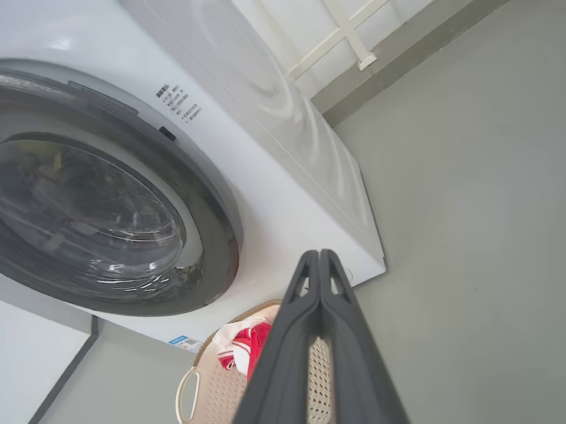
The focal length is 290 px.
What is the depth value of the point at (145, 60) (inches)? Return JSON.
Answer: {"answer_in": 12.1}
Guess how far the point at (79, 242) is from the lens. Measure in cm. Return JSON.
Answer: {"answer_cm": 54.1}
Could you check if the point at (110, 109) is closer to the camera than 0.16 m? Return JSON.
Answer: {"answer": false}
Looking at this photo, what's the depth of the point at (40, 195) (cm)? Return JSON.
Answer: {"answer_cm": 45.6}
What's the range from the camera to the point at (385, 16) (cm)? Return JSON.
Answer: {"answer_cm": 100.7}
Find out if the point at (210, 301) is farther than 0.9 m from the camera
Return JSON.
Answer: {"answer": false}
